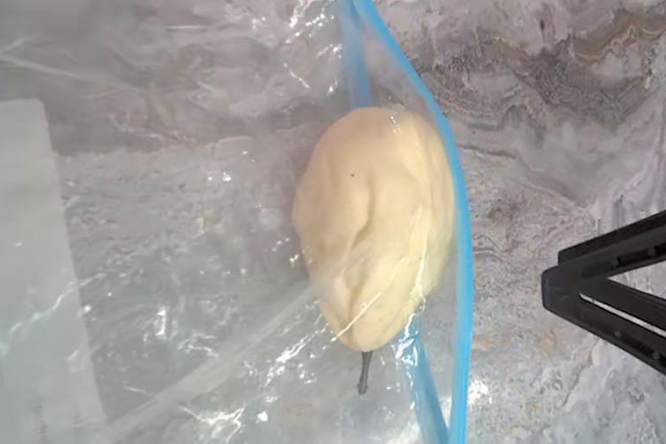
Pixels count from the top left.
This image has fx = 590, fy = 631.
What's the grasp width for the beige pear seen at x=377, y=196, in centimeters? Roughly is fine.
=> 6
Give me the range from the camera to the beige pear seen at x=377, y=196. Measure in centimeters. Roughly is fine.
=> 22
